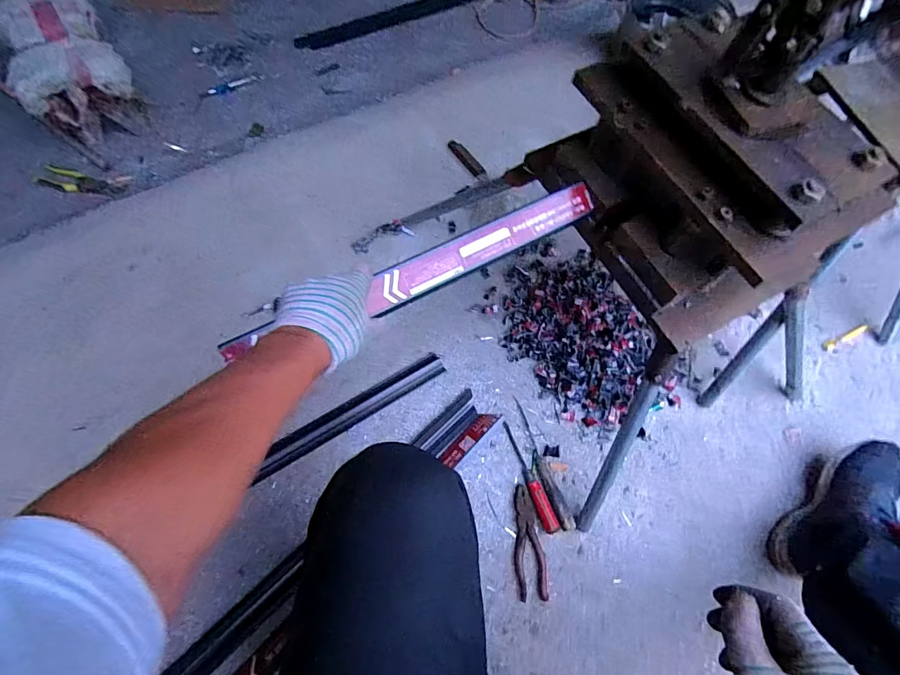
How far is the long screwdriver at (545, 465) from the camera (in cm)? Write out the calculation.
Edge pixels: (514, 398), (570, 530)
True size across the line of sight ≈ 26.0 cm
Apparent size = √((570 - 514)² + (530 - 398)²) = 143 px
Focal length ≈ 420 px
Distance from the camera = focal length × true size / apparent size = 420 × 26.0 / 143 = 76.4 cm
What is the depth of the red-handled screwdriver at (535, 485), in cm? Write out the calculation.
Edge pixels: (503, 423), (554, 533)
True size across the line of sight ≈ 21.8 cm
Apparent size = √((554 - 503)² + (533 - 423)²) = 121 px
Distance from the camera = focal length × true size / apparent size = 420 × 21.8 / 121 = 75.7 cm
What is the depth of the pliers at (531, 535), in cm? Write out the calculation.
Edge pixels: (516, 484), (526, 601)
True size across the line of sight ≈ 20.0 cm
Apparent size = √((526 - 516)² + (601 - 484)²) = 117 px
Distance from the camera = focal length × true size / apparent size = 420 × 20.0 / 117 = 71.8 cm
